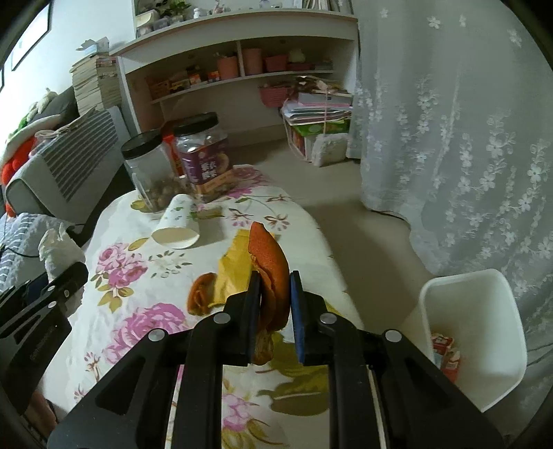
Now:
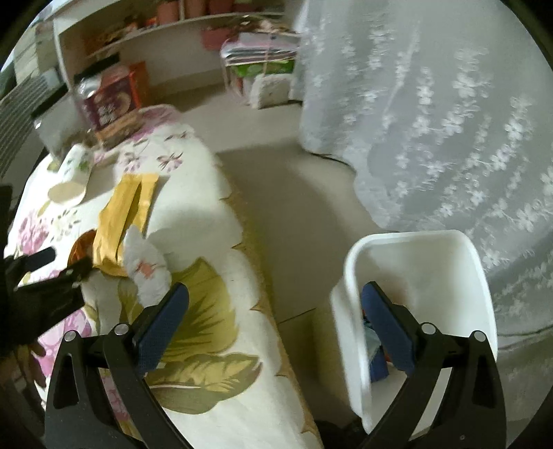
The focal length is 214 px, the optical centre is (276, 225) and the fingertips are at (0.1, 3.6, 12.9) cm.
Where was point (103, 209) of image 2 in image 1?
[223, 257]
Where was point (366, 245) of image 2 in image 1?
[431, 286]
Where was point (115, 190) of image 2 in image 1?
[233, 242]
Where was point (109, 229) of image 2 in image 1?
[236, 275]
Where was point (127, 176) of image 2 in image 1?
[242, 231]
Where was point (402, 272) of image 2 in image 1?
[454, 308]
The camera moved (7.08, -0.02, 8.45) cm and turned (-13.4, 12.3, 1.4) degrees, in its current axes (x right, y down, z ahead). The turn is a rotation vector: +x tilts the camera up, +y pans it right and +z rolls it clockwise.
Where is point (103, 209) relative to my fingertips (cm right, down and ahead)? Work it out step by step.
Match in image 1: (223, 257)
Lens distortion: too large to triangulate
Depth by eye ~ 19.2 cm
Right of the camera ~ -20.7 cm
Down from the camera ~ -1.9 cm
From the fingertips = (right, down, depth) - fingertips = (-20.7, -1.9, 19.2) - (0.1, 3.6, 12.9) = (-20.8, -5.5, 6.3) cm
If I closed now, would that point be between the fingertips? no
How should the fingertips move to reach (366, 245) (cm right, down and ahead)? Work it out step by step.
Match in image 1: (431, 286)
Lens distortion: too large to triangulate
Depth by eye ~ 20.3 cm
Right of the camera ~ 9.2 cm
Down from the camera ~ 2.1 cm
From the fingertips = (right, down, depth) - fingertips = (9.2, 2.1, 20.3) - (0.1, 3.6, 12.9) = (9.1, -1.5, 7.4) cm
If I closed now, would that point be between the fingertips? no
